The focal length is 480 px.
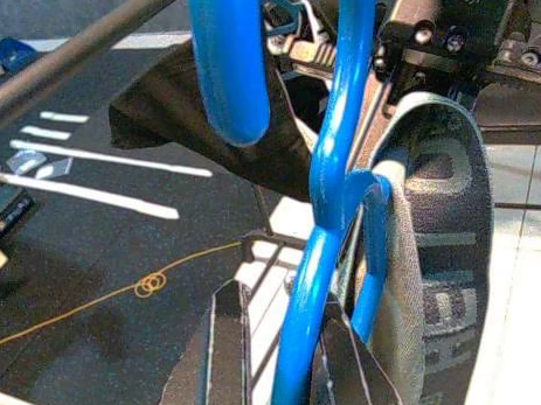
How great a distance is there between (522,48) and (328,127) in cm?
11.6

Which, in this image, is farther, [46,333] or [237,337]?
[46,333]

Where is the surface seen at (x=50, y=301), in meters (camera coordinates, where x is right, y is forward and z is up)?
(-0.466, 0.963, -0.210)

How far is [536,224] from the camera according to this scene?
1.095 m

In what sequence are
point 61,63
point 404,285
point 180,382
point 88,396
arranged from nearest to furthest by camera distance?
point 180,382 → point 404,285 → point 61,63 → point 88,396

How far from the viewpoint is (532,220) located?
3.618 ft

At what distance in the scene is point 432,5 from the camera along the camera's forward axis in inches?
6.44

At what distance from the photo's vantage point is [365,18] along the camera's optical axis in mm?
81

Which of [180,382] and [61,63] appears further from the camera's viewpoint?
[61,63]

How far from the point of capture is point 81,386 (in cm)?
85.3

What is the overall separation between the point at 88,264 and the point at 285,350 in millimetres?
1020

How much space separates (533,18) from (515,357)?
86.5cm

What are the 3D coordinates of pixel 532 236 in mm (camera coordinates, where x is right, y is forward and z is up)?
(566, 1074, -75)

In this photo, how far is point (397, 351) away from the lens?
12.7 cm

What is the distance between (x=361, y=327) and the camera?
0.114m

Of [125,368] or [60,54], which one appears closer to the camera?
[60,54]

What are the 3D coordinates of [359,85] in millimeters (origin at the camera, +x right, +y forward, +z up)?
(14, 79, 19)

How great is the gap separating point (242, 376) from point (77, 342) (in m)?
0.946

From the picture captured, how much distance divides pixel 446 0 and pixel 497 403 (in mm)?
858

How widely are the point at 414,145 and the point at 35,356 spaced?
0.963 m

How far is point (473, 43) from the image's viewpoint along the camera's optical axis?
161 mm

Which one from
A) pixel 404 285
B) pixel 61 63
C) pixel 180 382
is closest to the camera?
pixel 180 382

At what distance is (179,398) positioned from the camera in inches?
2.73
